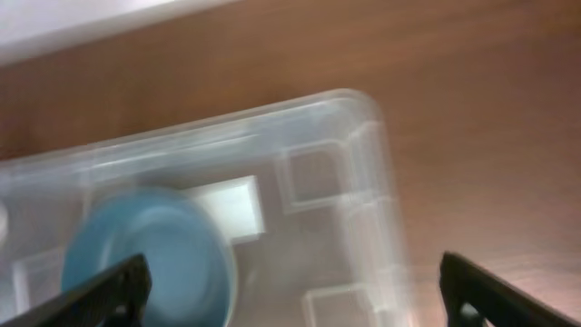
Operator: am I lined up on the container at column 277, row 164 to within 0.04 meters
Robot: No
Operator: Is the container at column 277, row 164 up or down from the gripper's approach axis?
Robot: down
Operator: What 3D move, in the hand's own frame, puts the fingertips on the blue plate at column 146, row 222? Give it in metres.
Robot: 0.177 left, then 0.148 down, then 0.228 forward
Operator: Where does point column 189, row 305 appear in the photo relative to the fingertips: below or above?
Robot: Below
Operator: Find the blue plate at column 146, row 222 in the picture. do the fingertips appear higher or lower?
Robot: Lower
